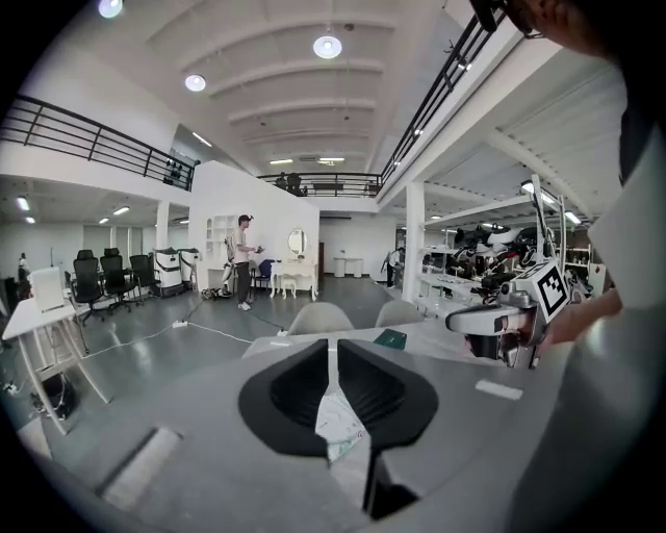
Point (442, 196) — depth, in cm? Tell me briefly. Point (442, 196) appears at a camera distance of 323.2 cm.
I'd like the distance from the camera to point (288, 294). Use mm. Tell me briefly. The camera is separated from point (288, 294) by 3900 mm.
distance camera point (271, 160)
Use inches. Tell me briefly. Point (271, 160) sits 296.7 in from the camera.
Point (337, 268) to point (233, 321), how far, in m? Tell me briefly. The estimated distance from point (233, 321) to point (337, 268) is 4.593 m.
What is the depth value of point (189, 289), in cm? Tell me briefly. From the viewpoint of this photo, point (189, 289) is 344.7 cm away.
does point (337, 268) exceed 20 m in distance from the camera No
